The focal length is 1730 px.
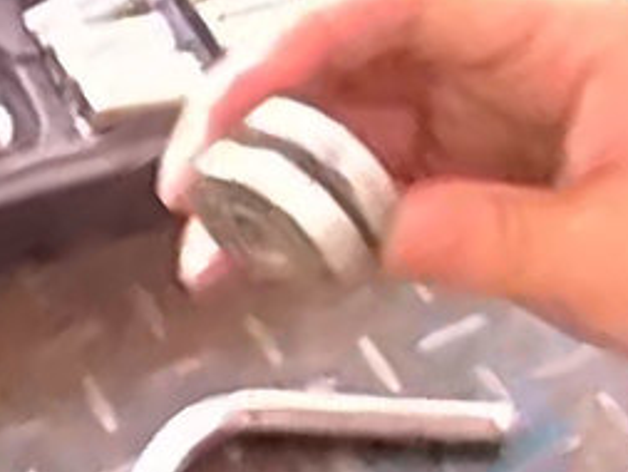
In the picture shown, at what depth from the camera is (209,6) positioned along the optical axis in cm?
59.3

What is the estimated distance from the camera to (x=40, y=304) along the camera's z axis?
0.55 meters

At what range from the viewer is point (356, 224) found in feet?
0.99

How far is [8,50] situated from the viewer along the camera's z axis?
585 millimetres

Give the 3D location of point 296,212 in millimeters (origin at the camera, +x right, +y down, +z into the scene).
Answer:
(-3, -4, 299)

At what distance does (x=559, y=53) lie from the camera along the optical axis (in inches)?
12.98

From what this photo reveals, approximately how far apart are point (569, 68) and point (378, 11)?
41 mm

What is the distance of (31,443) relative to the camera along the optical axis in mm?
518

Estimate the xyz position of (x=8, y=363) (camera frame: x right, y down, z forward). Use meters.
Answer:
(-0.093, 0.039, 0.536)

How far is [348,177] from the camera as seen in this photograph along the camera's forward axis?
0.30m

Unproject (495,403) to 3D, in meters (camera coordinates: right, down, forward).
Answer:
(0.054, 0.050, 0.516)

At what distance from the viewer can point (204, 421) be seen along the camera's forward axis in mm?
510

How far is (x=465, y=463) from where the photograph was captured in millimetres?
512
